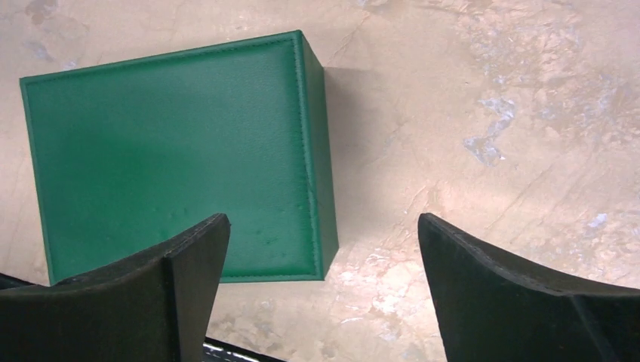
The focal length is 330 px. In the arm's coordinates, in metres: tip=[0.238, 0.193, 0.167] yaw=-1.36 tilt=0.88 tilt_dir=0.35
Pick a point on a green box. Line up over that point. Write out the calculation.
Green box: at (179, 136)
Where the gripper would land: (353, 198)
Gap right in the picture ≈ -0.115 m
Gap up in the picture ≈ 0.049 m
Picture right, in the arm's axes = (cos(yaw), sin(yaw)) = (cos(-1.36), sin(-1.36)) = (0.209, -0.978)
Picture up, in the arm's axes = (-sin(yaw), cos(yaw)) = (0.978, 0.209)
Move = gap right × picture right + gap up × picture up = -0.115 × (0.209, -0.978) + 0.049 × (0.978, 0.209) = (0.024, 0.123) m
Goal = tip + move = (0.238, 0.193) + (0.024, 0.123) = (0.262, 0.316) m
Distance to move = √(0.024² + 0.123²) = 0.125 m
Lined up before moving (within 0.02 m)? 0.125 ≥ 0.02, so no
